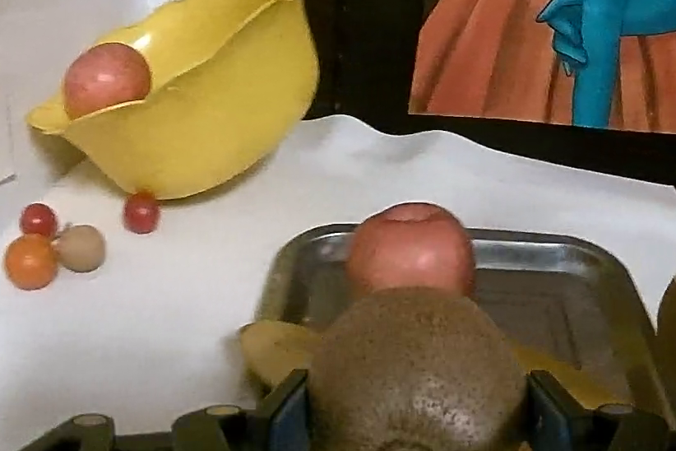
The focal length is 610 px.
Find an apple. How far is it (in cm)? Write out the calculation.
Pixel: (411, 245)
Opposite edges: (351, 248), (472, 249)
Span in the image = sqrt((472 - 351)^2 + (249 - 248)^2) = 121 px
Physical span ≈ 5.9 cm
Depth = focal length * physical span / span in the image = 610 * 5.9 / 121 = 29.7 cm
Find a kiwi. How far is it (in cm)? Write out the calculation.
Pixel: (415, 383)
Opposite edges: (309, 394), (525, 394)
Span in the image = 525 - 309 = 216 px
Physical span ≈ 4.9 cm
Depth = focal length * physical span / span in the image = 610 * 4.9 / 216 = 13.8 cm
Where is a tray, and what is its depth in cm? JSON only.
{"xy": [562, 297], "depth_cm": 34.4}
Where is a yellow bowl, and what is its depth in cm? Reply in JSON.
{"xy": [233, 56], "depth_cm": 30.5}
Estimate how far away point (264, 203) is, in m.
0.405
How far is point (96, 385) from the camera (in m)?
0.248
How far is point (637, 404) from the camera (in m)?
0.274
